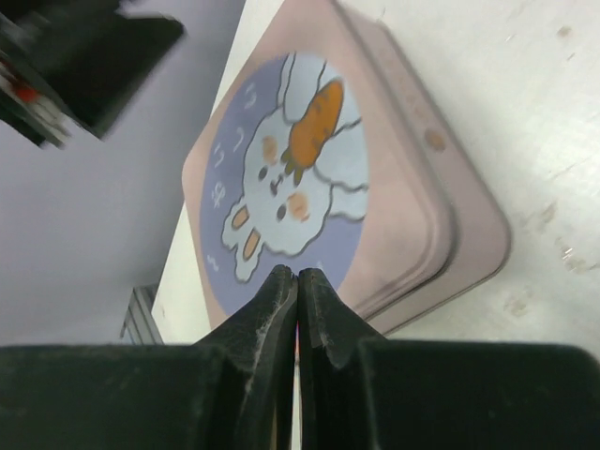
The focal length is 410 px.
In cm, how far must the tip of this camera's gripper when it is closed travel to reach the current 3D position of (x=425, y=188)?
6.0

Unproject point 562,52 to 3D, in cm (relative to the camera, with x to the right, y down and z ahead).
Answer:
(11.4, -7.5, 17.3)

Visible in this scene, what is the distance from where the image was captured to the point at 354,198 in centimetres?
18.2

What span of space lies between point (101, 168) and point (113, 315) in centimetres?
22.2

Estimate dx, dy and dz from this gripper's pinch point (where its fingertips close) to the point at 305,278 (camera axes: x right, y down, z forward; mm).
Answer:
(3, -1, -24)

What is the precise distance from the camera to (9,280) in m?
0.47

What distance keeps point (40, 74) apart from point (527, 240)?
210mm

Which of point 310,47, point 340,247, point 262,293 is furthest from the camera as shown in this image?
point 310,47

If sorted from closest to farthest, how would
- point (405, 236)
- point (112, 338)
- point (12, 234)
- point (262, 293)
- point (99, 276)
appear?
1. point (262, 293)
2. point (405, 236)
3. point (12, 234)
4. point (99, 276)
5. point (112, 338)

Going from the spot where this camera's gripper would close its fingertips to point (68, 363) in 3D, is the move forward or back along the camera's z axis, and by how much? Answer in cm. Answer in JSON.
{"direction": "back", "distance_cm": 11.7}

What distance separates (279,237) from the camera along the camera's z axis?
0.22m

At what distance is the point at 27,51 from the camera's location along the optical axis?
0.14m

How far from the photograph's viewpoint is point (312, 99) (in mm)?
210

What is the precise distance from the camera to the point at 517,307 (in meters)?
0.18

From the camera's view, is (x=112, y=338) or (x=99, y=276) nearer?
(x=99, y=276)

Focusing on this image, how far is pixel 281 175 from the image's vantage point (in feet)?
0.74

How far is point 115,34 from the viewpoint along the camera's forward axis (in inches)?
8.49

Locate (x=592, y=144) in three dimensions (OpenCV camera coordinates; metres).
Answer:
(0.119, -0.033, 0.162)

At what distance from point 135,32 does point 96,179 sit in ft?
0.94

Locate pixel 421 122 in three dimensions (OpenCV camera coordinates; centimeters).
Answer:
(5.7, -4.9, 19.1)

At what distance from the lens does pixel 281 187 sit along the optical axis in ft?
0.74

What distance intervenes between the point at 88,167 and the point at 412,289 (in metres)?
0.41

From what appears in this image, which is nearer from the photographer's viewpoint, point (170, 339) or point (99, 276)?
point (170, 339)

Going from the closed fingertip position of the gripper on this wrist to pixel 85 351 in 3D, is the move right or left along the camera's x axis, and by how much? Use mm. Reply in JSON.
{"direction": "left", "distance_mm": 17}

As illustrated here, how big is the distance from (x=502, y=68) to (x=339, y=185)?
3.82 inches

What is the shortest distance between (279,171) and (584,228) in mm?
146

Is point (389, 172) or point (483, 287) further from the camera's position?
point (483, 287)
